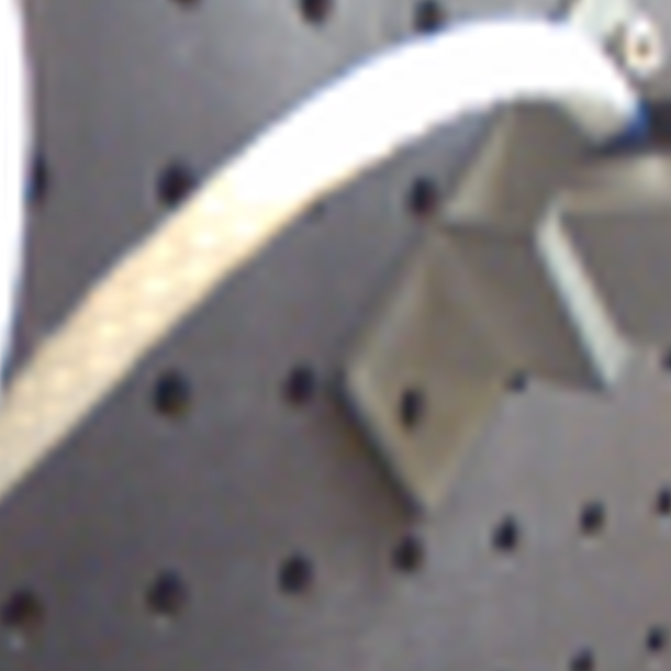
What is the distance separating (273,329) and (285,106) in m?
0.027

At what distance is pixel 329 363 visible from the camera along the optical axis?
199 mm

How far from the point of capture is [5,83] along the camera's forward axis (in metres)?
0.157

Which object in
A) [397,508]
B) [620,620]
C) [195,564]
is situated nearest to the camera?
[195,564]

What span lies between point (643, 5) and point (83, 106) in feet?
0.413

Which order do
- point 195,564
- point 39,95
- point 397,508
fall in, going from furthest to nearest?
point 397,508
point 195,564
point 39,95

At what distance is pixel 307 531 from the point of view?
0.199m

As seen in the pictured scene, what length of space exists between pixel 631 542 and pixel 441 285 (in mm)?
74

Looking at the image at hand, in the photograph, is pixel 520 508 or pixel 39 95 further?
pixel 520 508

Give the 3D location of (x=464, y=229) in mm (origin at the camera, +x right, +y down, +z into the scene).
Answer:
(22, -14, 201)

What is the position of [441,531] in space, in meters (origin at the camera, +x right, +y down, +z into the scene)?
(0.020, 0.027, 0.217)

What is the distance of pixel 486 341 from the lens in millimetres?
215

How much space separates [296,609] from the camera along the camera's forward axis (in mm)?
199

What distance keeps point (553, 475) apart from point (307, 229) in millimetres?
71

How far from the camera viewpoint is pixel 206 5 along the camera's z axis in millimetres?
179

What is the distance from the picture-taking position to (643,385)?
24.7 centimetres

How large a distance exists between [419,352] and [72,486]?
0.065 metres

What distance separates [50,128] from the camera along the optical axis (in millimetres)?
167

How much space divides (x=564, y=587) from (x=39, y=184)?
124 mm

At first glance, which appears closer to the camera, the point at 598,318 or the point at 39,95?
the point at 39,95

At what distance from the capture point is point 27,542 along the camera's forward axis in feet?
0.558

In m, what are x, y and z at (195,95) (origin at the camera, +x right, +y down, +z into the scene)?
(-0.022, -0.028, 0.180)
